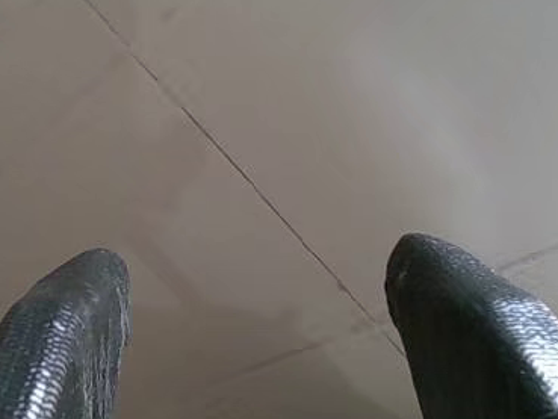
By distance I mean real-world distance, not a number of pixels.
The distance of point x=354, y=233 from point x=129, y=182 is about one hundred twenty-two millimetres.
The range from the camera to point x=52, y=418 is fifty-nine millimetres.
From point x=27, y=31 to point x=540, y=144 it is two hundred thirty-four millimetres.
